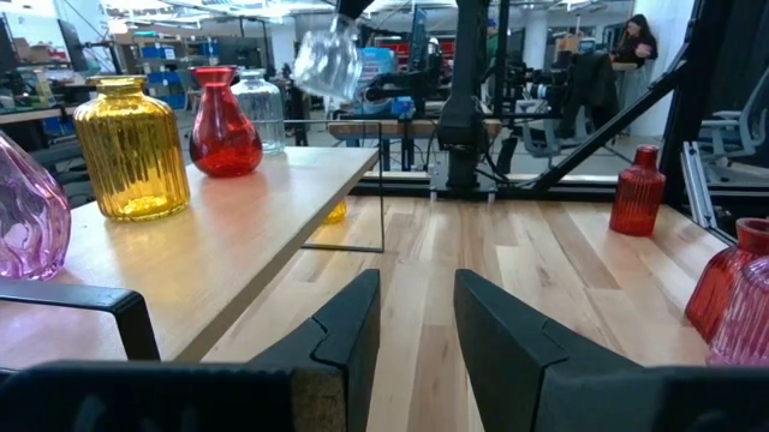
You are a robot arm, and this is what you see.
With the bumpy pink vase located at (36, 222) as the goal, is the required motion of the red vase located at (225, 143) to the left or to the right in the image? Left.
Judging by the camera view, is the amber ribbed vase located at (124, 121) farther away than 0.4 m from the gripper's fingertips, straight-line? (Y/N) N.
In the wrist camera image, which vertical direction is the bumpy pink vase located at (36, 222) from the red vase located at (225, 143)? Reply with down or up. Down.
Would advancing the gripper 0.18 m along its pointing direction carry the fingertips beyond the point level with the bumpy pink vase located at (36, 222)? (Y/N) Y.
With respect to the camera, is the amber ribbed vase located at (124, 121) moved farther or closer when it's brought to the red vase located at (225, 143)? Farther.
